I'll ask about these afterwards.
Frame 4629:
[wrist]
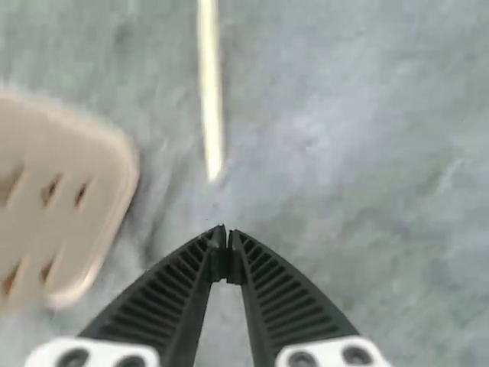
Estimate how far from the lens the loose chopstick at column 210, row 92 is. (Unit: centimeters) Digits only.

14.5

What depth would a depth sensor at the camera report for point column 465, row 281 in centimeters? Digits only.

13.0

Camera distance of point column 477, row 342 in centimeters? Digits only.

12.8

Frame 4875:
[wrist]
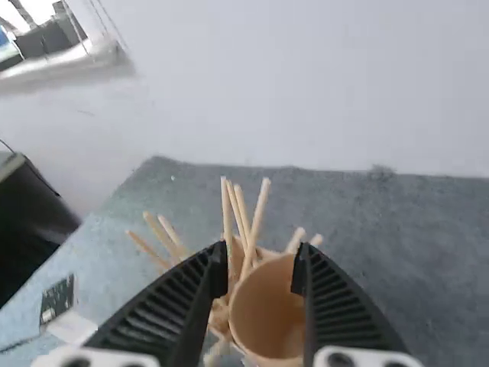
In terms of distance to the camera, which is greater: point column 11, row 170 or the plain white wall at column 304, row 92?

point column 11, row 170

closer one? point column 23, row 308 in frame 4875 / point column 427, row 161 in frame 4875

point column 427, row 161 in frame 4875

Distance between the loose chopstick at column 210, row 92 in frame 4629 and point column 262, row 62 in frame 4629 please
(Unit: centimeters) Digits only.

2.5

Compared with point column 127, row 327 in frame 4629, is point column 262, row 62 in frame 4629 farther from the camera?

yes

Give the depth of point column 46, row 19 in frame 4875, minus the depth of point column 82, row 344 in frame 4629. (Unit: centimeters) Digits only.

57.5

